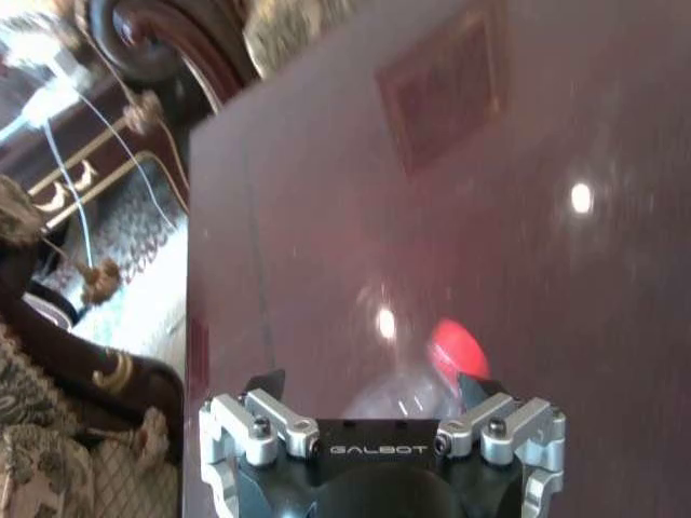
Q: Depth of the point at <605, 160> from the viewer? (in centimeters) Reply in plain English.
A: Along the camera's viewing axis, the point at <605, 160> is 27.0 cm out.
Q: Depth of the point at <42, 173> from the viewer? (in centimeters) Reply in plain English.
A: Along the camera's viewing axis, the point at <42, 173> is 103.8 cm out.
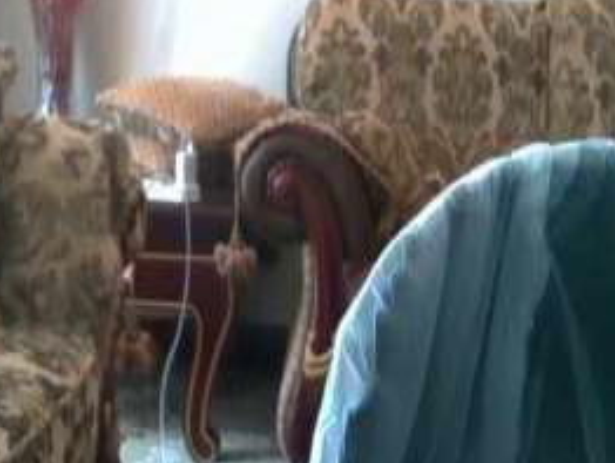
Q: Depth of the point at <442, 36> from the viewer? (in centimeters) Reply in plain English.
A: Along the camera's viewing axis, the point at <442, 36> is 230.0 cm out.
Q: Depth of the point at <332, 17> from the viewer? (in centimeters) Reply in plain English.
A: Along the camera's viewing axis, the point at <332, 17> is 230.2 cm out.
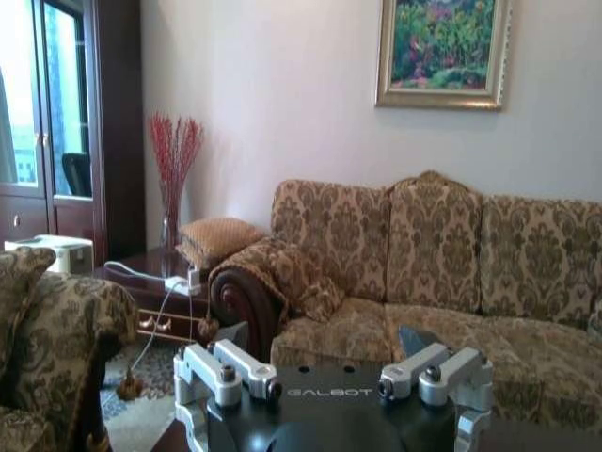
Q: Depth of the point at <218, 73> from the viewer? (in centimeters) Reply in plain English.
A: Along the camera's viewing axis, the point at <218, 73> is 227.2 cm out.
Q: Depth of the point at <507, 204> from the viewer? (in centimeters) Reply in plain English.
A: Along the camera's viewing axis, the point at <507, 204> is 176.3 cm out.
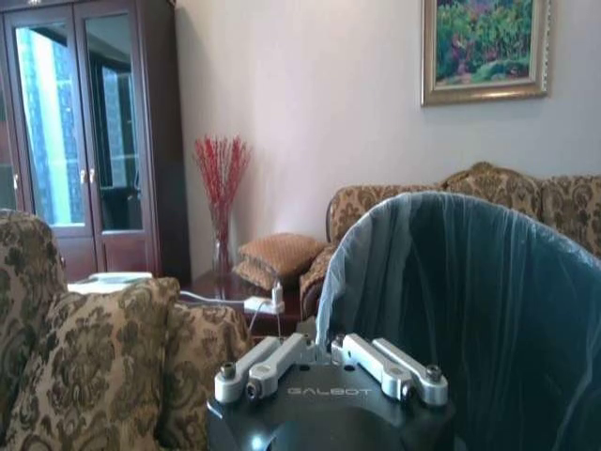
Q: Depth of the point at <467, 165> from the viewer? (in centimeters) Reply in plain English.
A: Along the camera's viewing axis, the point at <467, 165> is 211.9 cm out.
Q: Depth of the point at <397, 133> from the viewer? (in centimeters) Reply in plain English.
A: Along the camera's viewing axis, the point at <397, 133> is 216.6 cm out.
